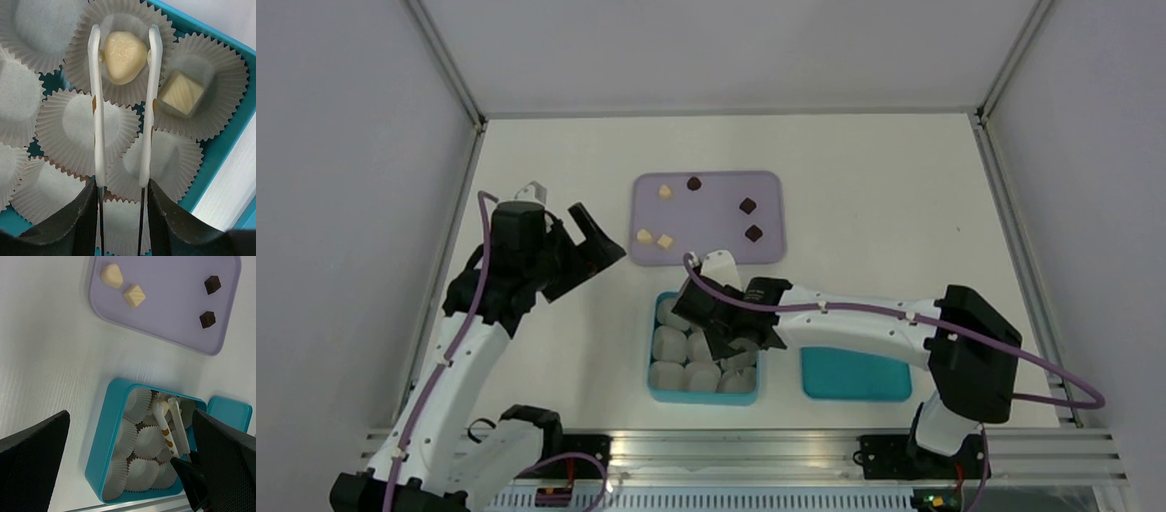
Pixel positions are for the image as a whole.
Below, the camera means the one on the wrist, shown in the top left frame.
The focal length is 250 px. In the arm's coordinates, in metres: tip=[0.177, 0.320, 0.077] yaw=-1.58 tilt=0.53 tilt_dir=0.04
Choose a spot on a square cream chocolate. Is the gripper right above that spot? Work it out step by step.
Square cream chocolate: at (181, 93)
Going straight down, the gripper lands at: (125, 156)
Offset right in the image ≈ 0.042 m
Offset up in the image ≈ 0.050 m
Image right, in the arm's axes = (cos(yaw), sin(yaw)) = (cos(-1.58), sin(-1.58)) = (-0.009, -1.000)
Image up, in the arm's axes = (-sin(yaw), cos(yaw)) = (1.000, -0.009)
Move = offset right × image right + offset up × image up = 0.042 × (-0.009, -1.000) + 0.050 × (1.000, -0.009) = (0.050, -0.042) m
New position = tip + move = (0.177, 0.320) + (0.050, -0.042) = (0.227, 0.278) m
Length of the move = √(0.050² + (-0.042)²) = 0.065 m
Lined up (within 0.02 m)? 0.065 ≥ 0.02, so no
